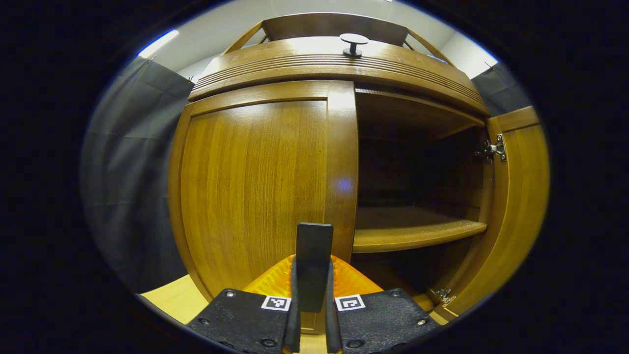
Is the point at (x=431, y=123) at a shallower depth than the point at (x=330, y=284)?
no
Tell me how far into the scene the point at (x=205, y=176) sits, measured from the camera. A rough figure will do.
16 cm
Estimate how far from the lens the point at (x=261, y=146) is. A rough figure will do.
16 cm
